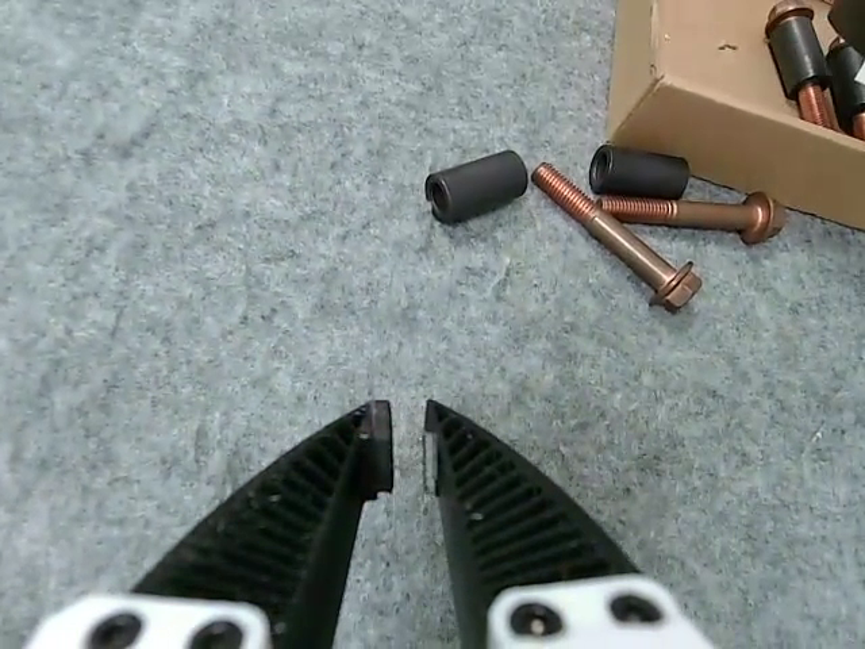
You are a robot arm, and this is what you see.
Is the loose sleeve more than 4 centimetres wide, edge to edge?
no
What's the end-to-end length of the loose sleeve? Roughly is fine.
In the real world, the longest dimension of the loose sleeve is about 4 centimetres.
how far away is the loose bolt from the camera in this shot
Roughly is fine.
The loose bolt lies at roughly 23 centimetres from the camera.
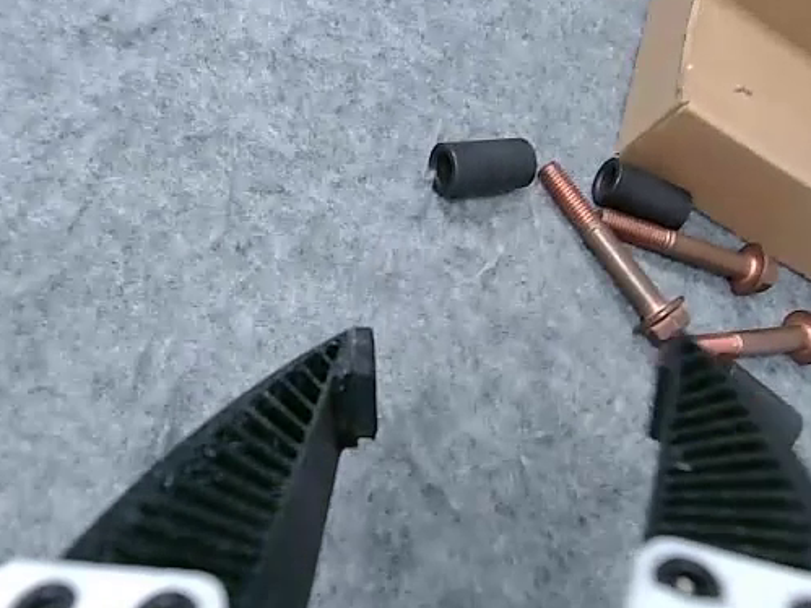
Is the sleeve more than 3.7 centimetres wide, edge to edge?
no
What's the end-to-end length of the sleeve? Roughly is fine.
In the real world, the longest dimension of the sleeve is about 4 centimetres.
how far away is the sleeve from the camera in this shot
Roughly is fine.
The sleeve lies at roughly 26 centimetres from the camera.
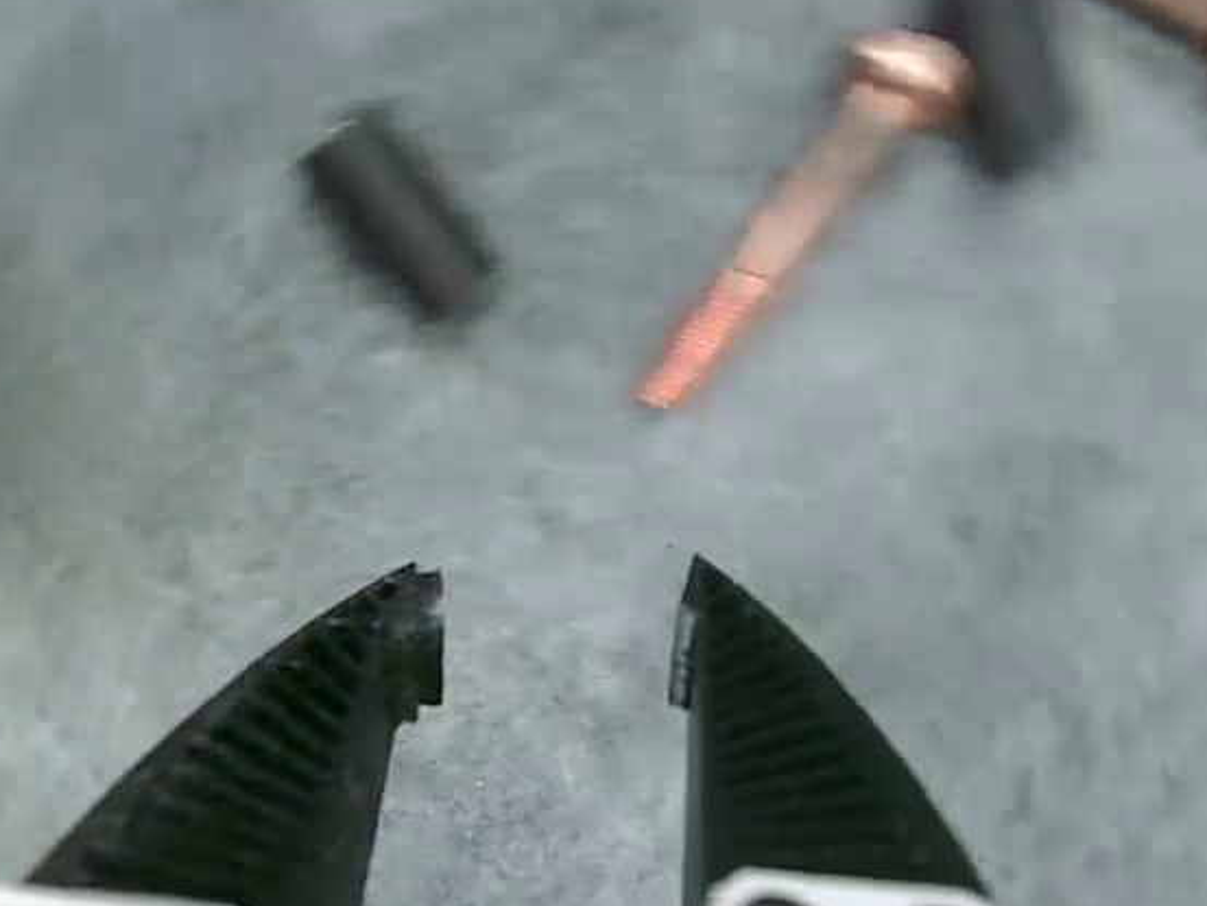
how far away is the bolt from the camera in this shot
Roughly is fine.
The bolt lies at roughly 17 centimetres from the camera.
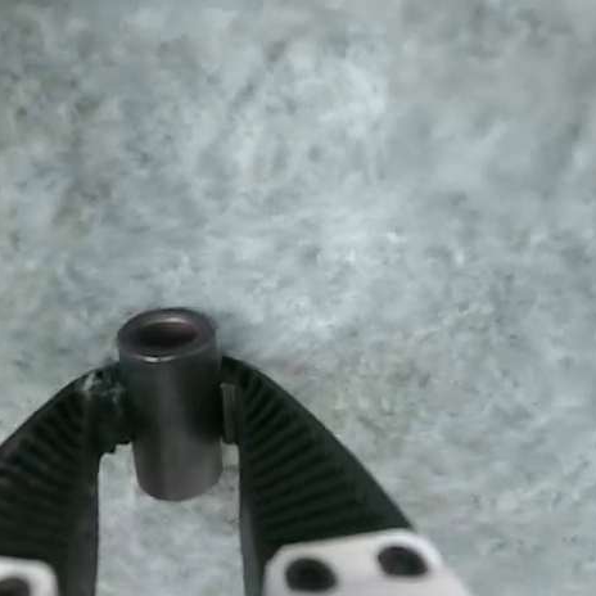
how far away is the sleeve from the camera in this shot
Roughly is fine.
The sleeve lies at roughly 11 centimetres from the camera.
